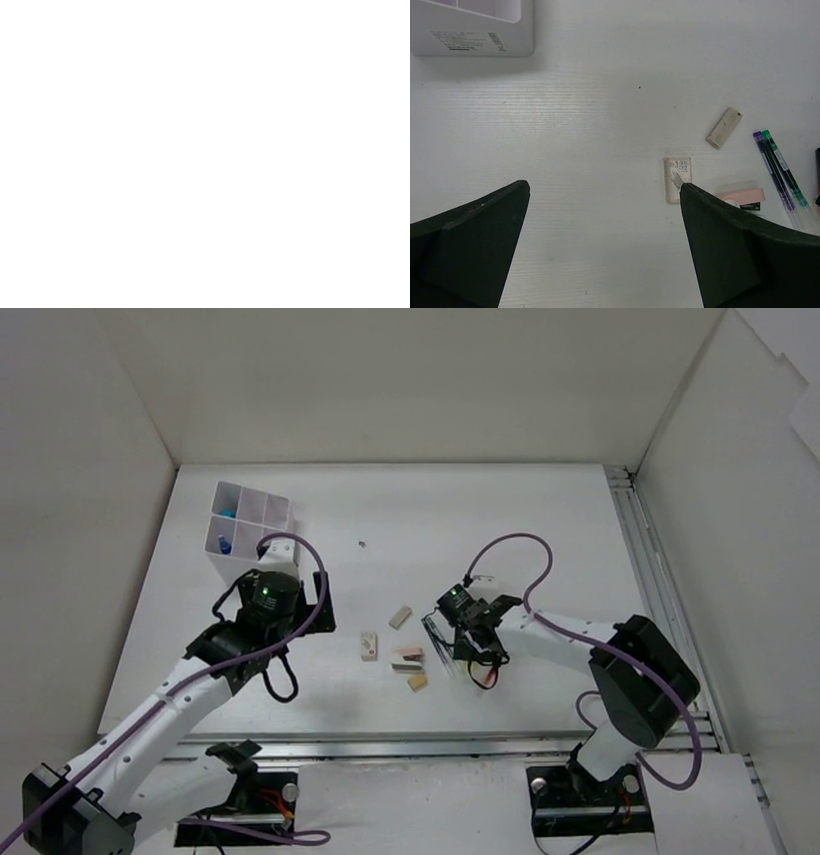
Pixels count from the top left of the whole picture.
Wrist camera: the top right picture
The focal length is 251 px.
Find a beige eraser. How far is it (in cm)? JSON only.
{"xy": [724, 127], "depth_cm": 31.6}
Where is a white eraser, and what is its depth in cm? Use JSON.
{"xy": [678, 174], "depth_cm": 30.0}
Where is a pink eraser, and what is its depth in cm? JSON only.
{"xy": [743, 194], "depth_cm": 29.9}
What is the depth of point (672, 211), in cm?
31.1
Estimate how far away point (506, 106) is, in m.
0.298
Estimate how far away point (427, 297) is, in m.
0.072
